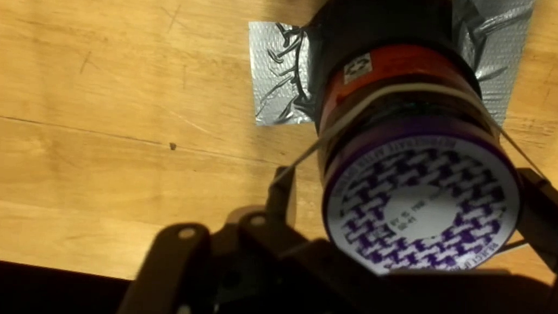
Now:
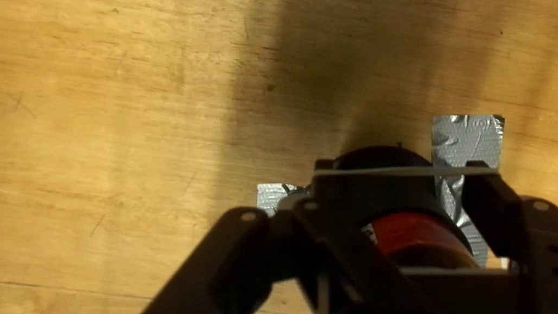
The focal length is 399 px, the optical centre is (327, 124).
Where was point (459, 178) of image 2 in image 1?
[483, 22]
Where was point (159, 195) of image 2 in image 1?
[143, 31]
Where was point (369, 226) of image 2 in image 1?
[366, 55]
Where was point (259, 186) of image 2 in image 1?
[251, 24]
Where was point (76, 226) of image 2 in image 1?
[65, 62]
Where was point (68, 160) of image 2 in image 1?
out of view
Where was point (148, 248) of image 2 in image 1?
[140, 90]
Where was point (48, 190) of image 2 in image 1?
[28, 21]
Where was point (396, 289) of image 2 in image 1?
on the gripper
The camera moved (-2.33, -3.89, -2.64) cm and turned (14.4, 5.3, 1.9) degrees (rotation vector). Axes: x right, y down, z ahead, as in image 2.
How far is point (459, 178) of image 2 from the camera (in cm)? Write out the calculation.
Same point in image 1: (483, 22)
Lens distortion: small
Without the rotation = (483, 22) rotated by (-14.4, -5.3, -1.9) degrees = (436, 122)
Disparity in y = 122 − 178 = -56 px
Pixels from centre = 122 − 124 = -2 px
Depth = (focal length × move down − pixels from centre × move ahead) / disparity = (399 × (-3.89) − (-2) × (-2.64)) / (-56) = (-1552.11 − 5.28) / (-56) = -1557.39 / (-56) = 27.8 cm
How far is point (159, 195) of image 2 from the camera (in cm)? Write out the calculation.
Same point in image 1: (143, 31)
Lens distortion: small
Without the rotation = (143, 31) rotated by (-14.4, -5.3, -1.9) degrees = (100, 138)
Disparity in x = 100 − 159 = -59 px
Pixels from centre = 100 − 327 = -227 px
Depth = (focal length × move right − pixels from centre × move ahead) / disparity = (399 × (-2.33) − (-227) × (-2.64)) / (-59) = (-929.67 − 599.28) / (-59) = -1528.95 / (-59) = 25.9 cm
